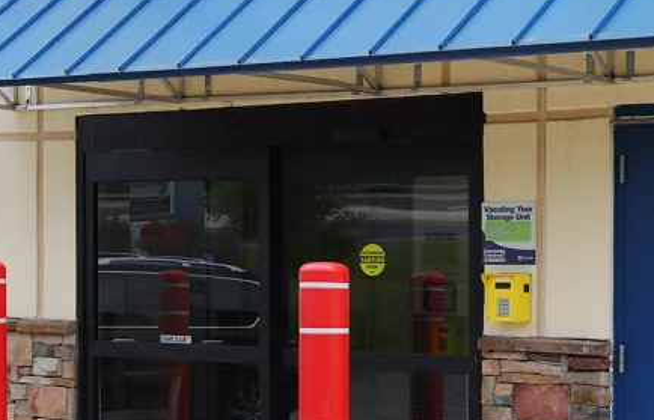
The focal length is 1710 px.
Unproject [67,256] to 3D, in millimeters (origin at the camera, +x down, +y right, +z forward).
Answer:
(277, -1536, 10113)

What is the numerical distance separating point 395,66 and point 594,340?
1838 millimetres

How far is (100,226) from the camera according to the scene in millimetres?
10040

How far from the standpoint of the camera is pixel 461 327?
8.63 meters

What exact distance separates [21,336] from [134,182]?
1218mm

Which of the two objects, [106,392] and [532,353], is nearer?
[532,353]

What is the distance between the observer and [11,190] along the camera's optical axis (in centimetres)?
1035

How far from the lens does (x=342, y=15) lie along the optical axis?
26.1 ft

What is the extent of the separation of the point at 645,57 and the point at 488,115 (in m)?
0.86

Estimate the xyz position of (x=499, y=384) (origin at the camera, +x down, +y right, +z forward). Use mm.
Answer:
(862, 852, 8384)

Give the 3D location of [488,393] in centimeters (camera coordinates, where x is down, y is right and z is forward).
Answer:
(91, 80, 841)

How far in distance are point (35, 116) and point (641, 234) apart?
3.94 m

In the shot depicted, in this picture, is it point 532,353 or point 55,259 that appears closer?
point 532,353

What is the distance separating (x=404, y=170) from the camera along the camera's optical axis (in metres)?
8.81

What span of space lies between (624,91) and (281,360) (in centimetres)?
246

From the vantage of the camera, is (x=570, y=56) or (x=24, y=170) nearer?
(x=570, y=56)

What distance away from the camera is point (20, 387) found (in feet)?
33.6

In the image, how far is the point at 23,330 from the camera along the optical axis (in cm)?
1022

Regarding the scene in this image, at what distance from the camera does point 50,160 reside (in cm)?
1018

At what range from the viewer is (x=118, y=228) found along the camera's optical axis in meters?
9.96

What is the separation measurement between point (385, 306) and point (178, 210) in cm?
150
